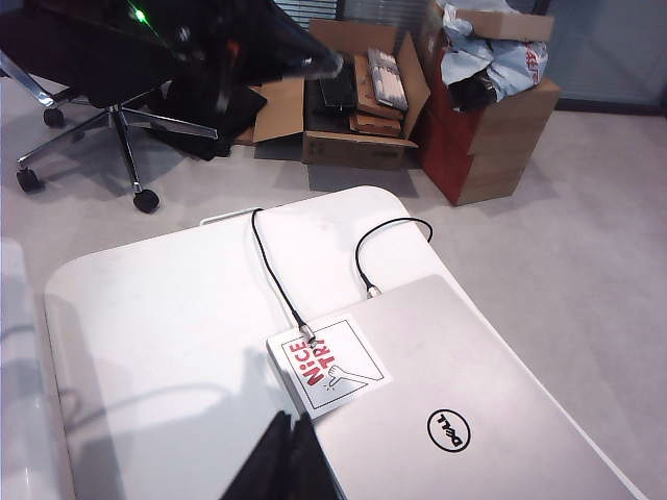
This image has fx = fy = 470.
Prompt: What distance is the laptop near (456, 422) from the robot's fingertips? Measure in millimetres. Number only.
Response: 390

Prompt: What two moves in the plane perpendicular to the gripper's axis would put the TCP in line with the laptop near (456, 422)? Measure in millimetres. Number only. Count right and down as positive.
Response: [114, 290]

